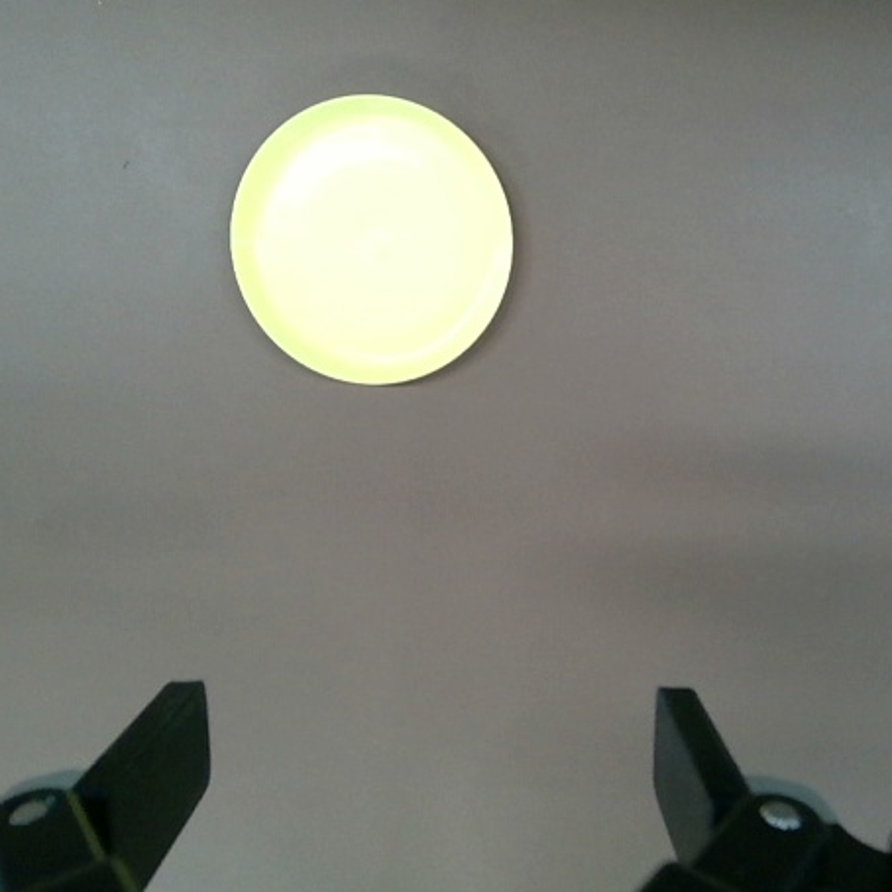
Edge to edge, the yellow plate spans 7 inches.
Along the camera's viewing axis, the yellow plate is 20 inches out.
